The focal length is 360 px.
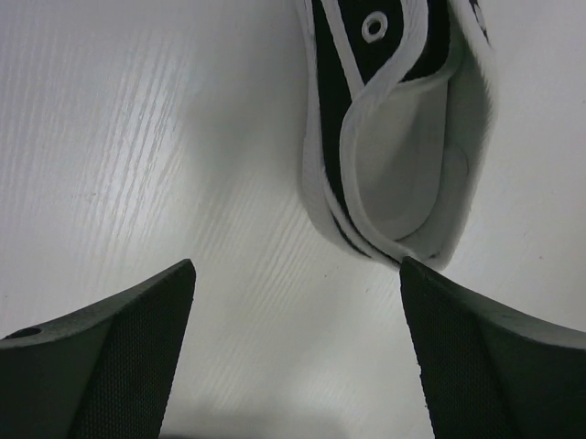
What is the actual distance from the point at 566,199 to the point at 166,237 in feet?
0.91

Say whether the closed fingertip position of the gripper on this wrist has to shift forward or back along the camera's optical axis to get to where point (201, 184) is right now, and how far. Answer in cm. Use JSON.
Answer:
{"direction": "forward", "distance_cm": 5.5}

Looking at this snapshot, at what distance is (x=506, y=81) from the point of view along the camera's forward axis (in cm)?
21.4

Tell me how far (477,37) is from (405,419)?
0.32 meters

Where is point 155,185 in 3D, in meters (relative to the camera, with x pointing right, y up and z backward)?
(-0.080, 0.020, -0.200)

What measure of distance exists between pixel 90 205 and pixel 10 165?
41 millimetres

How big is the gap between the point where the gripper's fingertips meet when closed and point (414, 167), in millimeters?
84

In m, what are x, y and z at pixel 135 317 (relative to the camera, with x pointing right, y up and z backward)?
(-0.044, -0.026, -0.096)

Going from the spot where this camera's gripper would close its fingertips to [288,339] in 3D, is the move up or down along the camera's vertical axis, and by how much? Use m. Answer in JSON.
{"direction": "down", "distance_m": 0.068}

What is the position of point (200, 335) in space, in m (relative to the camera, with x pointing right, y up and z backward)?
(-0.066, -0.078, -0.244)

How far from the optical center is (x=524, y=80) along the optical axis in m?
0.21

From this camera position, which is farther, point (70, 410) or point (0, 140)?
point (0, 140)

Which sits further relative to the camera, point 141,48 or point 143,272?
point 143,272

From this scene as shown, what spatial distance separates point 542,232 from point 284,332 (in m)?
0.20

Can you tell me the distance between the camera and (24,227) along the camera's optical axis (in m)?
0.20

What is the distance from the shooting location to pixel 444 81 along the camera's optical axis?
6.59 inches

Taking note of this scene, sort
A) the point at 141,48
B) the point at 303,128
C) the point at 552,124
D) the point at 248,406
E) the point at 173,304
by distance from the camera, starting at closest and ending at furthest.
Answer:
the point at 173,304
the point at 141,48
the point at 303,128
the point at 552,124
the point at 248,406

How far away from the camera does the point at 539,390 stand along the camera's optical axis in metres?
0.06

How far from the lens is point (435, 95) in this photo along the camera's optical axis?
0.560 ft

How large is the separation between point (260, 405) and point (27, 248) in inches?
7.72

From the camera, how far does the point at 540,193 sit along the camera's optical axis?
0.819 feet

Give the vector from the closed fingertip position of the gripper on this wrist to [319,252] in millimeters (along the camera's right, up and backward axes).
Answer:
(15, -2, -87)

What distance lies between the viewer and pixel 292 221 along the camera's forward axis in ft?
0.73

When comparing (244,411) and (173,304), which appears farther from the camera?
(244,411)

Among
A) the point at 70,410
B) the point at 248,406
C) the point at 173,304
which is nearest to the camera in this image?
the point at 70,410

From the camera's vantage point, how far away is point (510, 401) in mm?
70

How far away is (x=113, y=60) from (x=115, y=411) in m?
0.16
